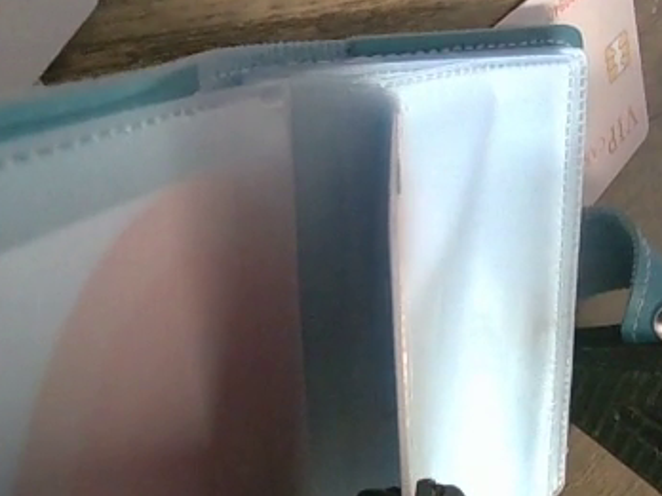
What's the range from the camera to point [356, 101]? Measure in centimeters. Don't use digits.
Ten centimetres.
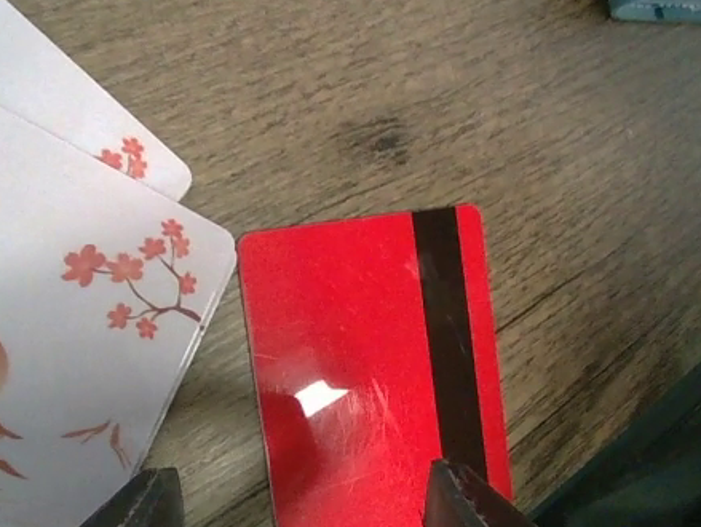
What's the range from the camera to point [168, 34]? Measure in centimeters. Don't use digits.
Ten centimetres.
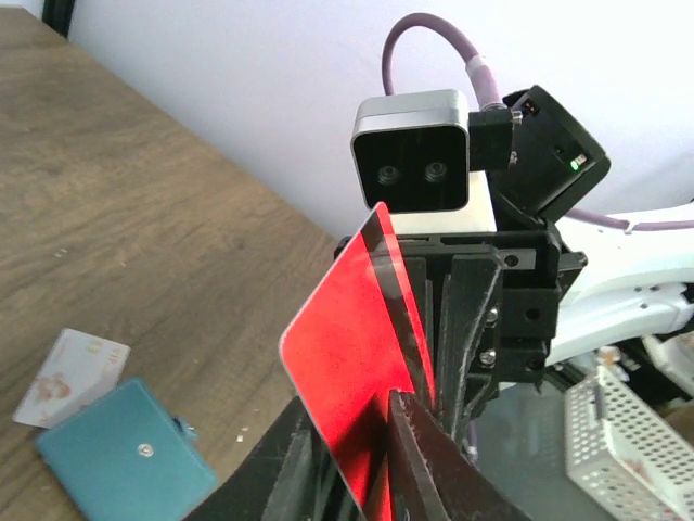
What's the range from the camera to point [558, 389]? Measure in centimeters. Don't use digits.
Seventy-nine centimetres.
